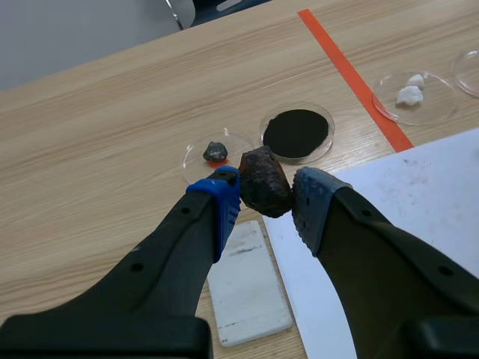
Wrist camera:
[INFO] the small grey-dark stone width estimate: 1.1 inches
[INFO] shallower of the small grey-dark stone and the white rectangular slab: The white rectangular slab
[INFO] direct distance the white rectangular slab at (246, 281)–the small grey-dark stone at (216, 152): 6.0 inches
